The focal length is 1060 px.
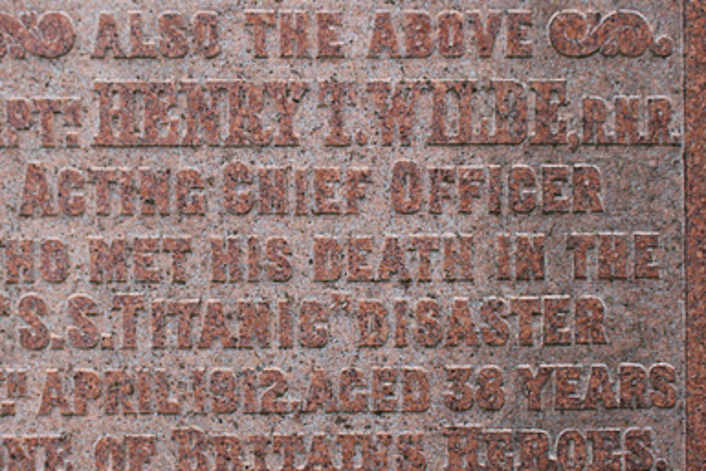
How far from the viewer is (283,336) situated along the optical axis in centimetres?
252

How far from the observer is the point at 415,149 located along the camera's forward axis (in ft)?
8.23

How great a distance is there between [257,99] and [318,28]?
0.22 metres

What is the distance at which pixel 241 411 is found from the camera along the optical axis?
253cm

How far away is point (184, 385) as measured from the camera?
99.1 inches

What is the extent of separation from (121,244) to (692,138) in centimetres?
136

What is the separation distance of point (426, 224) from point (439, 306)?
0.20 m

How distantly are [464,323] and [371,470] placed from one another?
413 millimetres

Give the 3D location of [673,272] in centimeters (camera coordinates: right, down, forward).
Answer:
(76, 9, 256)

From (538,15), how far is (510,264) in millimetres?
591

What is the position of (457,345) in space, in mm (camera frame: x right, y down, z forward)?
(248, 261, 2555)

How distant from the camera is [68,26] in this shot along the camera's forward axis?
2.42 meters

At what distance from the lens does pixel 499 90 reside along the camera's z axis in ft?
8.24

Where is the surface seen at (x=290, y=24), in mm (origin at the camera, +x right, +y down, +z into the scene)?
(-146, -493, 2466)

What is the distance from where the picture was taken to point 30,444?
2483mm

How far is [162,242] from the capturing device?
2.48 metres

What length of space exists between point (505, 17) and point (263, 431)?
1.13m

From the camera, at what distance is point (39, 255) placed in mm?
2460
